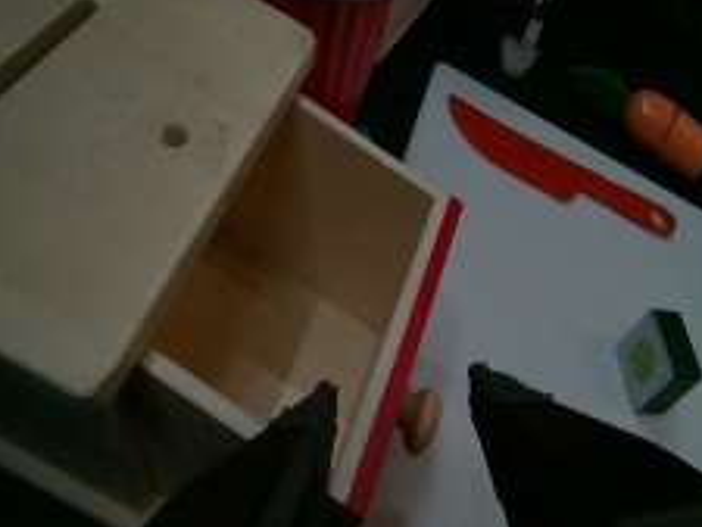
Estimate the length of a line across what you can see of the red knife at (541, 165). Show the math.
True size ≈ 17.5 cm
Edge pixels: (455, 120), (669, 234)
Size in pixels = √((669 − 455)² + (234 − 120)²) = 242 px
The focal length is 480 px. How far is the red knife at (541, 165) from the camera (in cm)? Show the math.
Distance = focal length × true size / size in pixels = 480 × 17.5 / 242 = 34.7 cm
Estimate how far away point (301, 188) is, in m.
0.210
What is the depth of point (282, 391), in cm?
22.3
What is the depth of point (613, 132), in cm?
40.5
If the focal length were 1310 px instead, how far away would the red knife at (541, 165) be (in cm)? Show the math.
Distance = focal length × true size / size in pixels = 1310 × 17.5 / 242 = 94.7 cm
